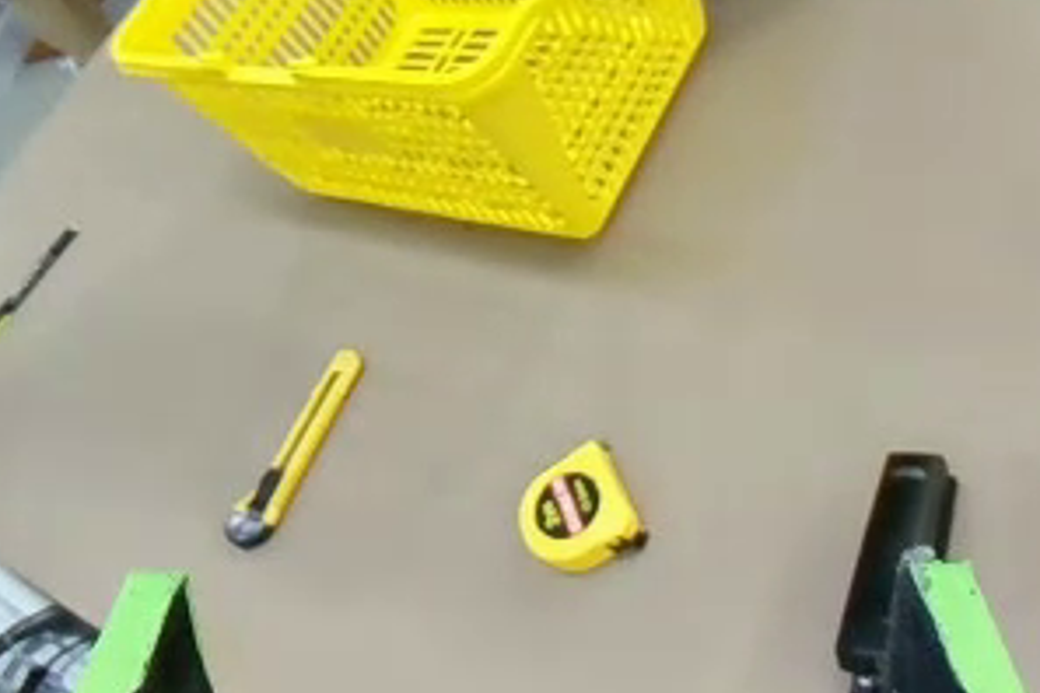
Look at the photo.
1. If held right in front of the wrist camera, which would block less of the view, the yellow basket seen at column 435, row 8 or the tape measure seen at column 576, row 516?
the tape measure
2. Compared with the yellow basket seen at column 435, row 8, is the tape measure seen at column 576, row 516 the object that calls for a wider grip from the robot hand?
no
